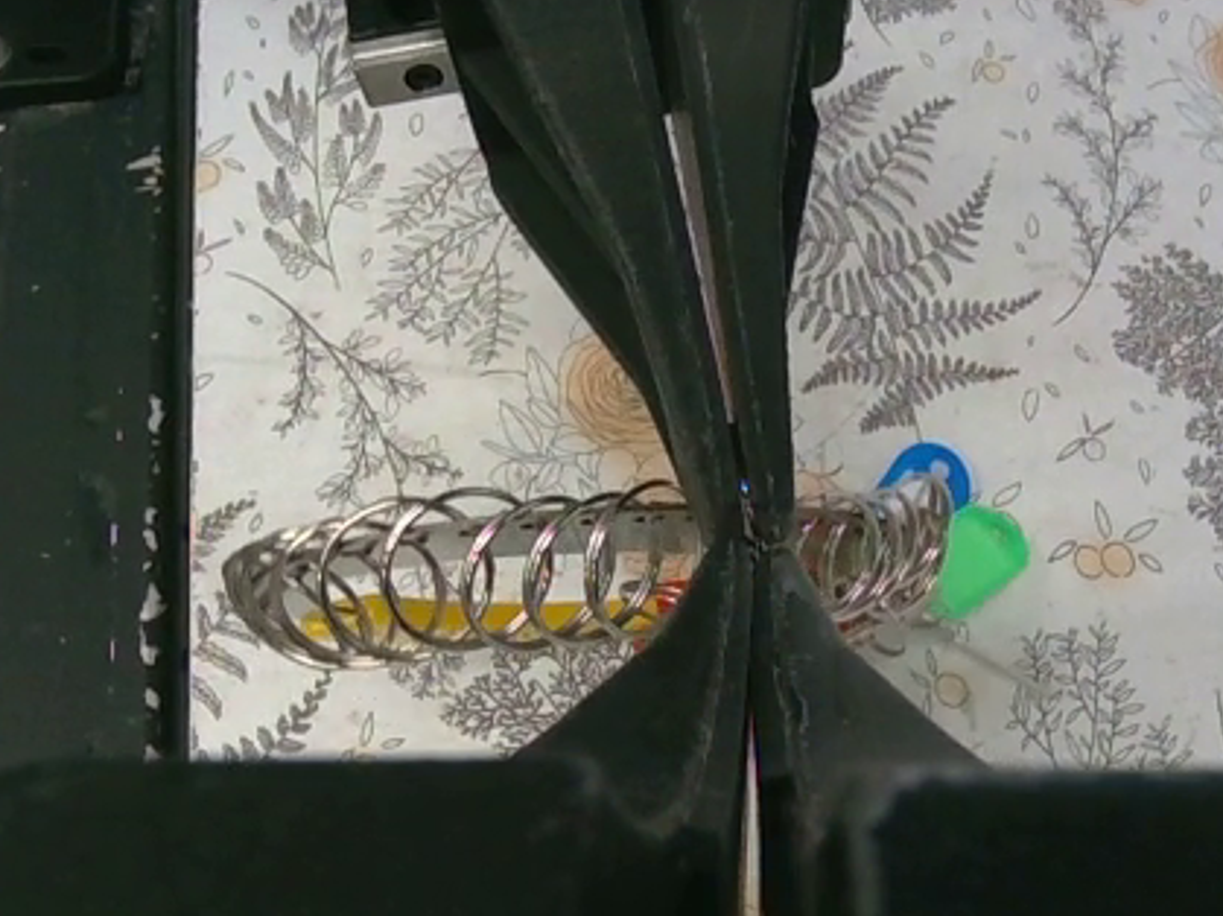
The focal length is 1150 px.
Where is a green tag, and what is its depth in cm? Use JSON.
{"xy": [988, 552], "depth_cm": 28.1}
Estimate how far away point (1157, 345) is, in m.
0.327
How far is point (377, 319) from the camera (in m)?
0.306
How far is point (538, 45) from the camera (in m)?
0.126
